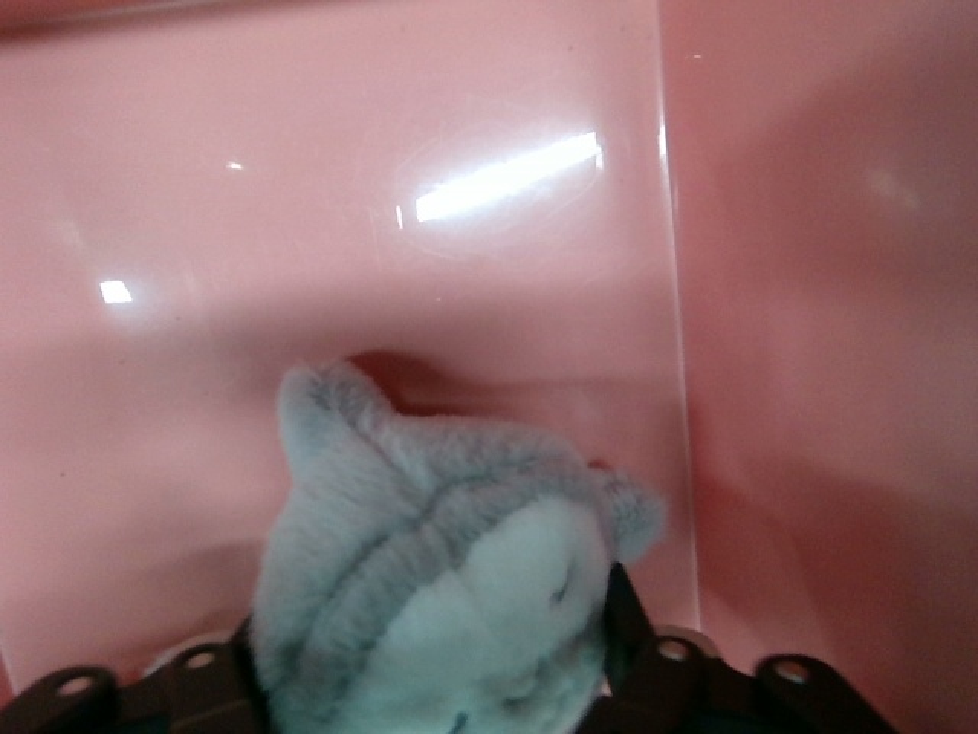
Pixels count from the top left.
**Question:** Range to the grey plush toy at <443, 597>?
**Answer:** I'd say 4.3 inches.

